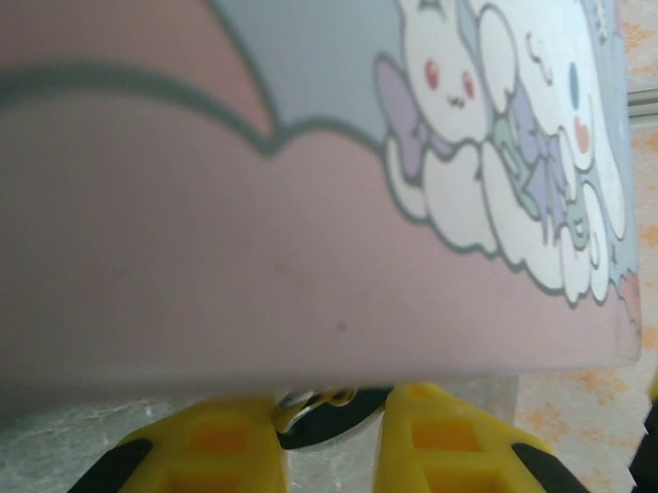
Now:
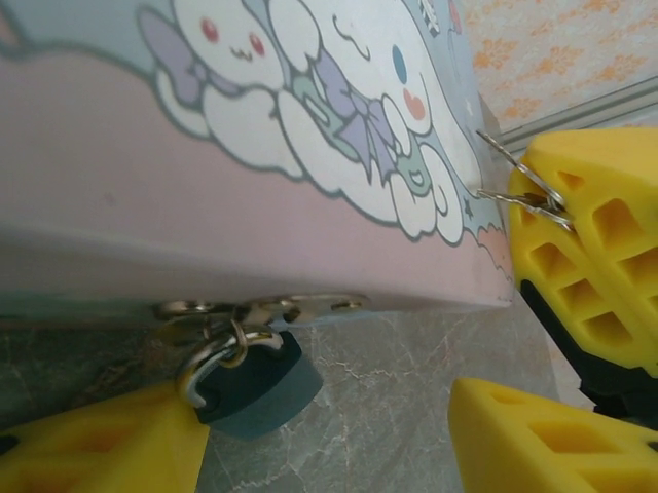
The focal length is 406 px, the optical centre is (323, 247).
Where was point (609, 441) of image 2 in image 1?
on the gripper
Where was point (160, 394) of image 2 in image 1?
on the gripper
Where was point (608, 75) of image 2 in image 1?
out of view
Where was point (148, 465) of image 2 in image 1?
on the gripper
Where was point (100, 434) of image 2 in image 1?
on the gripper
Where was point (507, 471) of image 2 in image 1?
on the gripper
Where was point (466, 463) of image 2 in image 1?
on the gripper
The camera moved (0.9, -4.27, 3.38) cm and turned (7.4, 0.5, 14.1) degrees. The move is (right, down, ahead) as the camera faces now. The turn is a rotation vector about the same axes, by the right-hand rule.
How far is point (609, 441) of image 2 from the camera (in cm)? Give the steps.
In image 1: it moves with the camera, so can't triangulate
Estimated depth ≈ 6.4 cm
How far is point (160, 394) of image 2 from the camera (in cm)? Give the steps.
In image 1: it moves with the camera, so can't triangulate
Estimated depth ≈ 8.2 cm
